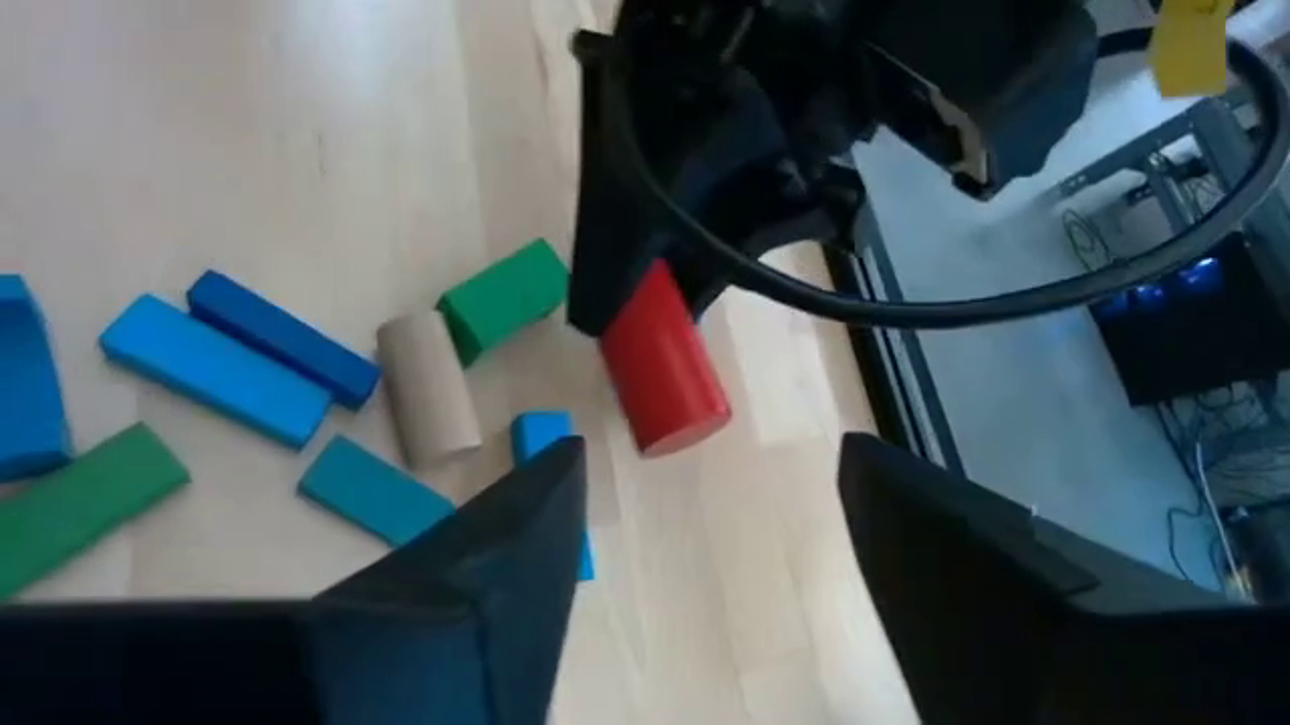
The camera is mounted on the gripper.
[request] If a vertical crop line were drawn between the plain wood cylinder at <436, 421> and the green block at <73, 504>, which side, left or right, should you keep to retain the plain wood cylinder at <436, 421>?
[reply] Right
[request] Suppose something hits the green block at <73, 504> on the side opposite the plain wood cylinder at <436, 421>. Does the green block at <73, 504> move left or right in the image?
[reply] Right
